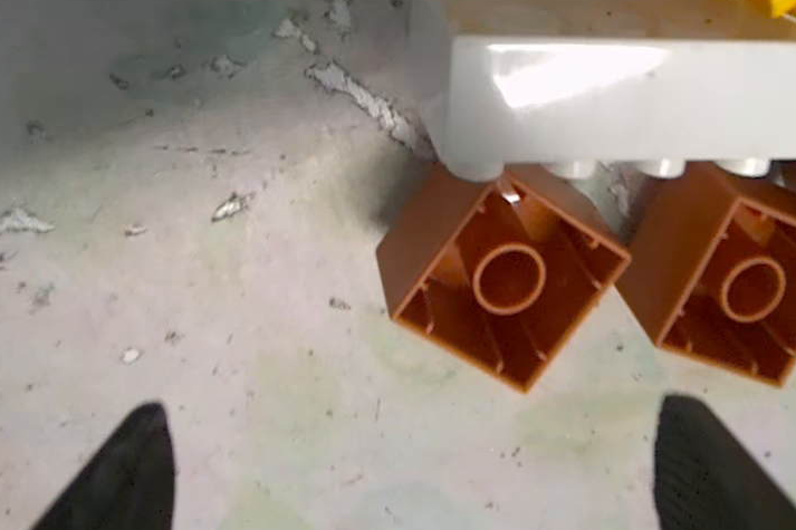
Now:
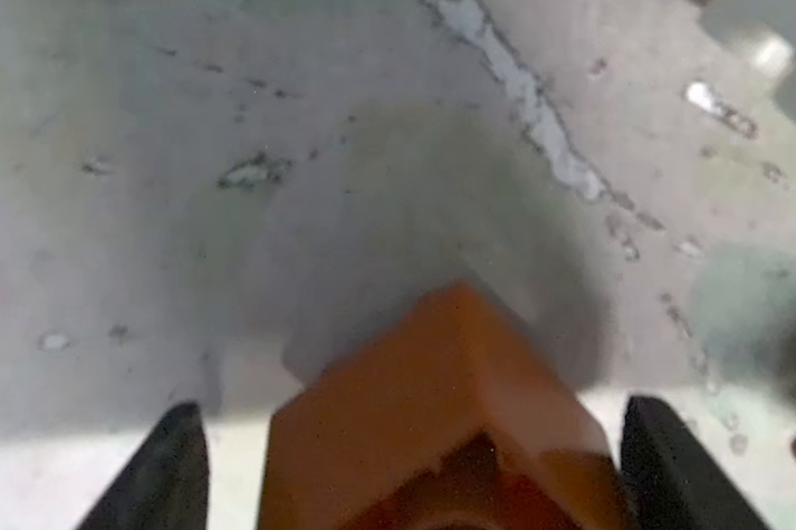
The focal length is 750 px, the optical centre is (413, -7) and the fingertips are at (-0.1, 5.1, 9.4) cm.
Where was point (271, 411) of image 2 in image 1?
[283, 364]
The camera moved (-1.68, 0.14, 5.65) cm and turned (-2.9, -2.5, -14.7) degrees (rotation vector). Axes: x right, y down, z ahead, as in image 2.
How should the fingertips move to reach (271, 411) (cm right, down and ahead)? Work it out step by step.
Same point in image 1: (283, 364)
Lens distortion: small
With the camera's turn undone = (283, 364) rotated by (2.9, 2.5, 14.7) degrees = (236, 276)
Shift in y = 276 − 411 = -135 px
Pixels from centre = 276 − (-7) = 283 px
Depth = (focal length × move down − pixels from centre × move ahead) / shift = (750 × 0.14 − 283 × 5.65) / (-135) = (105 − 1598.95) / (-135) = -1493.95 / (-135) = 11.1 cm
Right of the camera ≈ -2.1 cm
Down from the camera ≈ 5.7 cm
Offset = (right, down, depth) − fingertips = (-2.1, 5.7, 11.1) − (-0.1, 5.1, 9.4) = (-2.0, 0.6, 1.7) cm
Between the fingers? maybe
